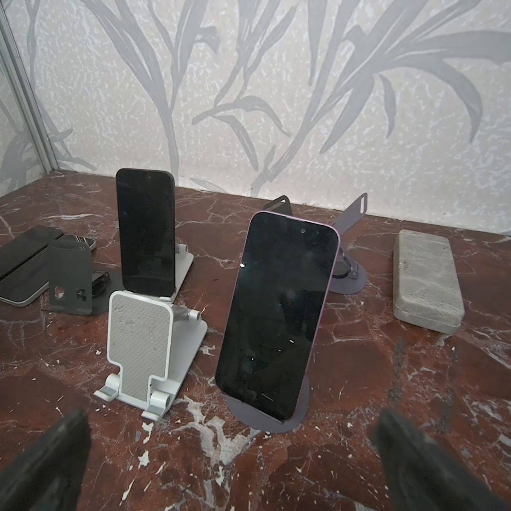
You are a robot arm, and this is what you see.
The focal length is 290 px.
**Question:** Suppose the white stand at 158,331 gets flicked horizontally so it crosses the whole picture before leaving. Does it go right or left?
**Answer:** Right.

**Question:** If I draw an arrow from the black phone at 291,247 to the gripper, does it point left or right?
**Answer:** Left.

